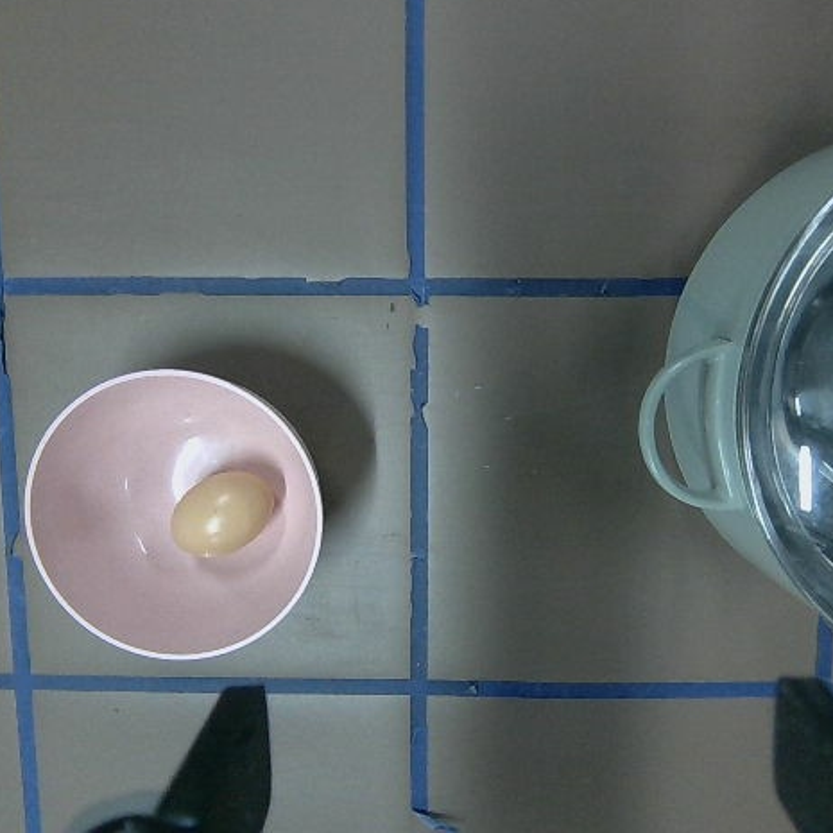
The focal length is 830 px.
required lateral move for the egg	Left
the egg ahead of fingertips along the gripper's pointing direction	11 inches
